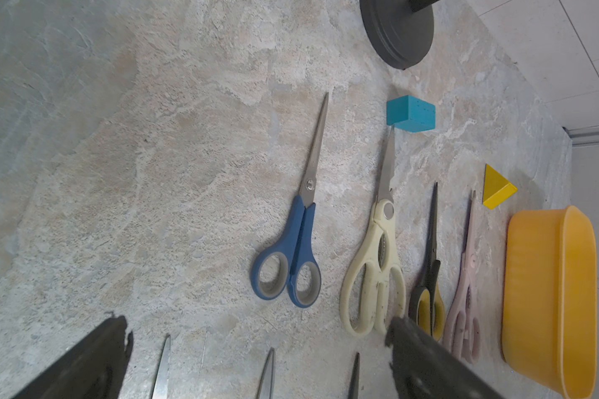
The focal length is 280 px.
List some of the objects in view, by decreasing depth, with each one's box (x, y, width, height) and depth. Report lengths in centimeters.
1. yellow triangular block: [483, 164, 34, 46]; 39.3 cm
2. pink scissors: [443, 191, 39, 173]; 34.5 cm
3. black and yellow scissors: [409, 182, 37, 158]; 29.9 cm
4. teal block: [387, 95, 49, 38]; 27.8 cm
5. cream-handled scissors: [339, 128, 67, 209]; 26.1 cm
6. blue-handled scissors: [250, 92, 79, 216]; 21.6 cm

